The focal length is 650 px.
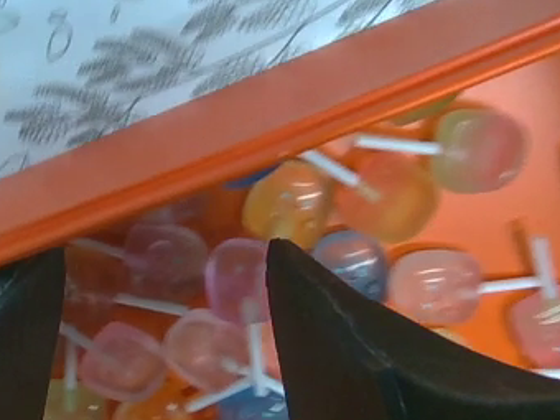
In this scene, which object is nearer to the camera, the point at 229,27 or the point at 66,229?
the point at 66,229

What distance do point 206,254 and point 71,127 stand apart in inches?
1.89

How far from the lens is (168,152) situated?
12.7 centimetres

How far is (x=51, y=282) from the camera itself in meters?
0.132

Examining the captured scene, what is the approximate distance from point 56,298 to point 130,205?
4.2 centimetres

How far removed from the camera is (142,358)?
179mm

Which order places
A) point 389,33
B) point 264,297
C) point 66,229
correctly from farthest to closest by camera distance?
point 264,297
point 389,33
point 66,229

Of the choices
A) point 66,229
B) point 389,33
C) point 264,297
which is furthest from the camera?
point 264,297

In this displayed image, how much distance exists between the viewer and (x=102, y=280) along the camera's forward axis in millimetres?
169

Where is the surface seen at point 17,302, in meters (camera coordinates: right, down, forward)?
(-0.043, 0.015, 0.102)

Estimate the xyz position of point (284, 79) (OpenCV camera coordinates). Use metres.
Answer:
(0.001, -0.029, 0.144)

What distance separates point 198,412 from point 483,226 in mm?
94

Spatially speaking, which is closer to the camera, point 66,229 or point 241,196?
point 66,229

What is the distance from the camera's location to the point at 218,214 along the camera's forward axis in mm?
166

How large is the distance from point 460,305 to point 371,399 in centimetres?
11.3

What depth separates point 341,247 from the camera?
0.174 meters

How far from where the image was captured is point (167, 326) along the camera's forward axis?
177 millimetres

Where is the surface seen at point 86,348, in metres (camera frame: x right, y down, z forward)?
(-0.054, 0.039, 0.177)

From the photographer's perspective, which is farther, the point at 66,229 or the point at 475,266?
the point at 475,266

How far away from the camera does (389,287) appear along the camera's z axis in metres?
0.180

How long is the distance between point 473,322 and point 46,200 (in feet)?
0.396

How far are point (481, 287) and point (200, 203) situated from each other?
0.078 m

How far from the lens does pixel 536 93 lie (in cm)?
16.5
